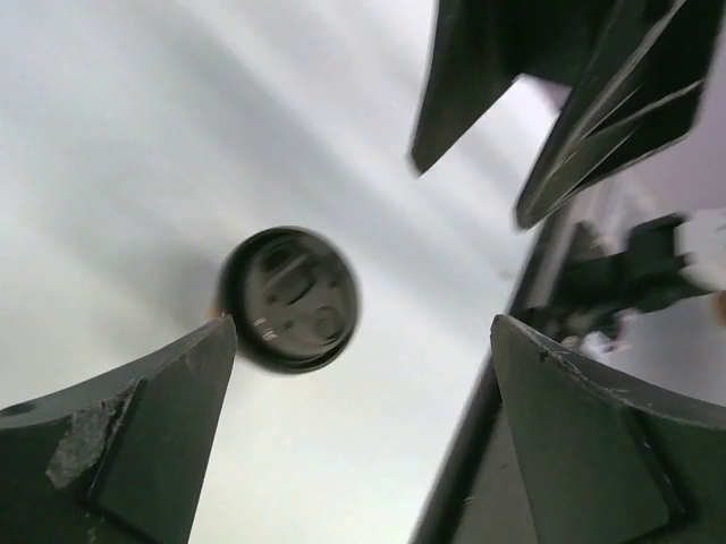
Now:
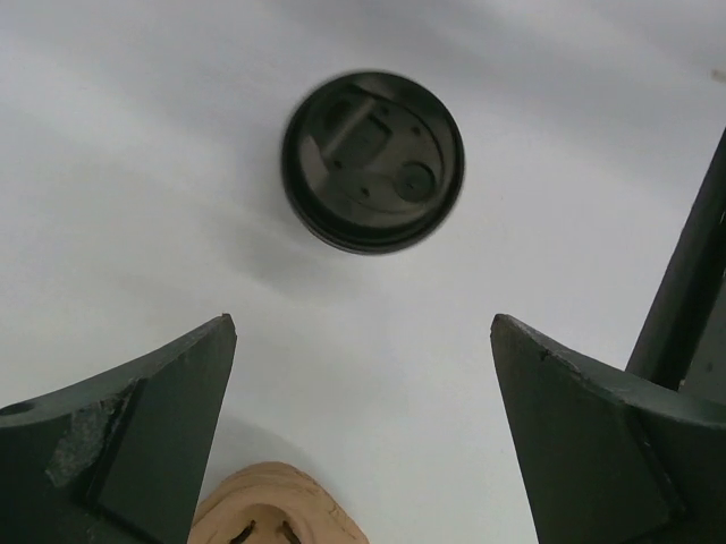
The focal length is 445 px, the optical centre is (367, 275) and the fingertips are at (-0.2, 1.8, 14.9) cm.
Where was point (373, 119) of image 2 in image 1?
[303, 269]
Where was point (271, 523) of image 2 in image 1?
out of view
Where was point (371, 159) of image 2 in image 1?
[296, 300]
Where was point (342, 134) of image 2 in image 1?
[279, 276]
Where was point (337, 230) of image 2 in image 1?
[259, 352]
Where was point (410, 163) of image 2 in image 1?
[325, 308]
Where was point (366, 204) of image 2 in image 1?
[288, 334]
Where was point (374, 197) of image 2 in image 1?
[295, 330]
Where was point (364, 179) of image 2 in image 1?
[289, 314]
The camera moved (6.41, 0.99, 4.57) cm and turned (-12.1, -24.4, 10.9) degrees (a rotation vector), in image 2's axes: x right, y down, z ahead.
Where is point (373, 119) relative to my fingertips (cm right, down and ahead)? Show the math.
Same point in image 1: (303, 269)
Lens distortion: small
Without the rotation = (303, 269) rotated by (12.1, 24.4, -10.9) degrees = (487, 165)
Shift in x = 487 - 373 = 114 px
Pixels from centre = 487 - 367 = 120 px
Depth = (focal length * move right - pixels from centre * move ahead) / shift = (445 * 6.41 - 120 * 4.57) / 114 = (2852.45 - 548.4) / 114 = 2304.05 / 114 = 20.2 cm
Right of the camera = (x - centre x) * depth / focal length = (373 - 367) * 20.2 / 445 = 0.3 cm
Down from the camera = (y - centre y) * depth / focal length = (119 - 275) * 20.2 / 445 = -7.1 cm
From the fingertips = (right, down, depth) - fingertips = (0.3, -7.1, 20.2) - (-0.2, 1.8, 14.9) = (0.5, -8.9, 5.3) cm
Would closing now pinch that exact spot? no
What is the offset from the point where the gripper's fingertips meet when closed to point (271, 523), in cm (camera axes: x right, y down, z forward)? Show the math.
Same point in image 1: out of view, so can't triangulate
Estimated depth: about 21.4 cm
Right of the camera: about -4.6 cm
Down from the camera: about 12.1 cm
From the fingertips = (right, down, depth) - fingertips = (-4.6, 12.1, 21.4) - (-0.2, 1.8, 14.9) = (-4.4, 10.3, 6.5) cm
Would closing now pinch that exact spot? no
